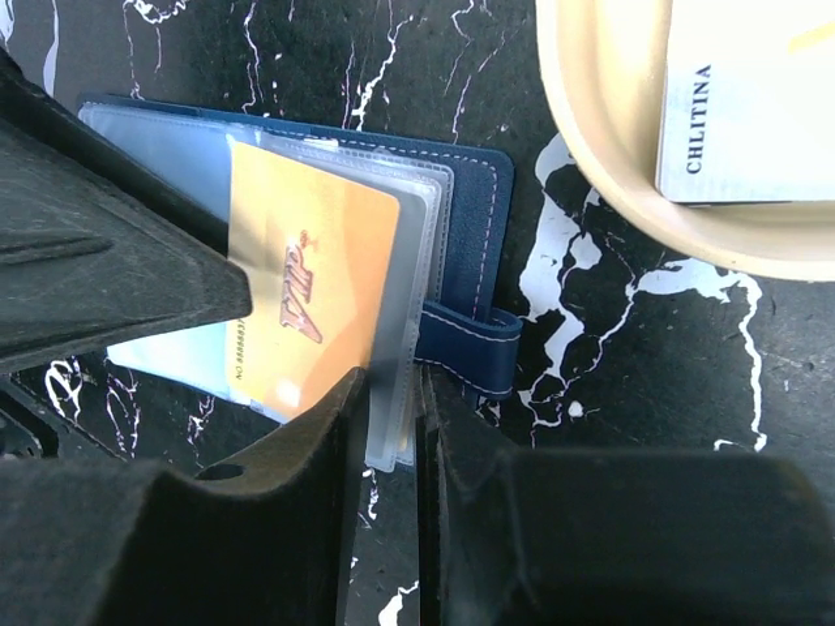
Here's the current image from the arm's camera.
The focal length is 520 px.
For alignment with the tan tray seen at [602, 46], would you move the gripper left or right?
Right.
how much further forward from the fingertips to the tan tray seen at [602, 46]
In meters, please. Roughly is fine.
About 0.02m.
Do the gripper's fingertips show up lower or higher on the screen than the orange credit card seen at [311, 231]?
Lower.
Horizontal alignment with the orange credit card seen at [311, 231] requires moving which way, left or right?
Left.
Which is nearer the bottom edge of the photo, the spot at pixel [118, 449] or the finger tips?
The spot at pixel [118, 449].
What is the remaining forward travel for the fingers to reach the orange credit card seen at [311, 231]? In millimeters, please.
About 28mm.
